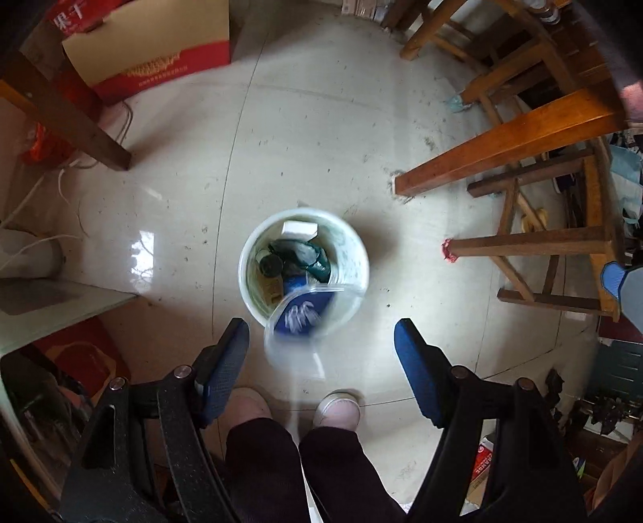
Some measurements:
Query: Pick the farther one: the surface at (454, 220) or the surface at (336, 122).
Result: The surface at (454, 220).
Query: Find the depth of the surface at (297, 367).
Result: 50.0 cm.
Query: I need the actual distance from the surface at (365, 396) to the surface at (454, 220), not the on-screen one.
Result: 51.8 cm.
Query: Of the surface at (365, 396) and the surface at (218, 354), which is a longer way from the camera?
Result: The surface at (365, 396).
